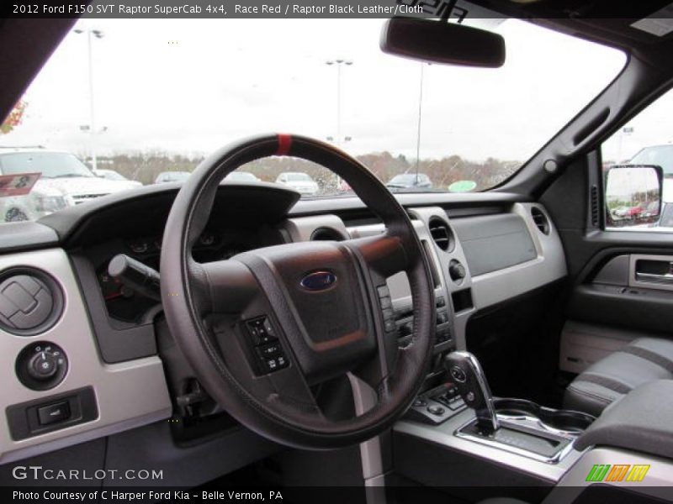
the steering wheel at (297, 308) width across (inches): 16.2
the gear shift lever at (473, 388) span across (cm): 4.8
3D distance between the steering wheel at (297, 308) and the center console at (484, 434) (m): 0.436
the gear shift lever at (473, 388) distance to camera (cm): 131.2
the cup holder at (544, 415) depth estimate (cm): 140.0
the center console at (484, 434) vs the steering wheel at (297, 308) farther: center console
